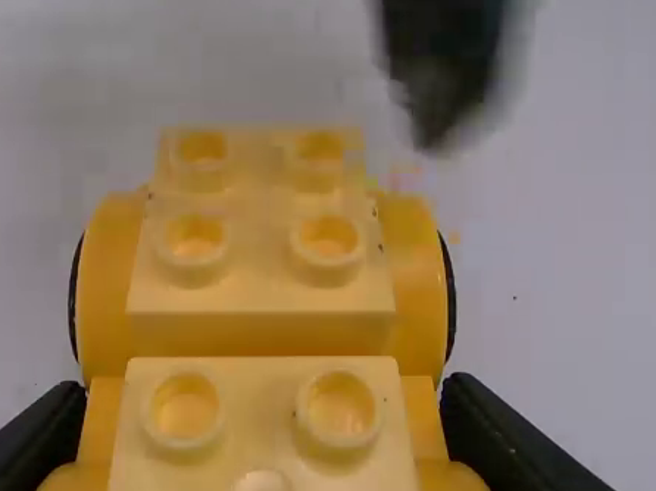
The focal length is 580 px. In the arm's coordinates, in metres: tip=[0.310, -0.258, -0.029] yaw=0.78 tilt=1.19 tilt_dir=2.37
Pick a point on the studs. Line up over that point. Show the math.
Studs: pixel (330, 241)
Spot straight below the gripper: (264, 410)
Error right in the image ≈ 0.011 m
Error up in the image ≈ 0.010 m
Image right, in the arm's axes = (cos(yaw), sin(yaw)) = (cos(0.78), sin(0.78)) = (0.711, 0.703)
Image up, in the arm's axes = (-sin(yaw), cos(yaw)) = (-0.703, 0.711)
Move = error right × image right + error up × image up = 0.011 × (0.711, 0.703) + 0.010 × (-0.703, 0.711) = (0.001, 0.015) m
Goal = tip + move = (0.310, -0.258) + (0.001, 0.015) = (0.311, -0.243) m
Distance to move = √(0.001² + 0.015²) = 0.015 m
Already lined up (within 0.02 m)? 0.015 < 0.02, so yes
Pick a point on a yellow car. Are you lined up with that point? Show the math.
Yellow car: pixel (264, 307)
Spot straight below the gripper: (264, 410)
Error right in the image ≈ 0.003 m
Error up in the image ≈ 0.000 m
Image right, in the arm's axes = (cos(yaw), sin(yaw)) = (cos(0.78), sin(0.78)) = (0.711, 0.703)
Image up, in the arm's axes = (-sin(yaw), cos(yaw)) = (-0.703, 0.711)
Move = error right × image right + error up × image up = 0.003 × (0.711, 0.703) + 0.000 × (-0.703, 0.711) = (0.002, 0.002) m
Goal = tip + move = (0.310, -0.258) + (0.002, 0.002) = (0.312, -0.256) m
Distance to move = √(0.002² + 0.002²) = 0.003 m
Lined up (within 0.02 m)? 0.003 < 0.02, so yes
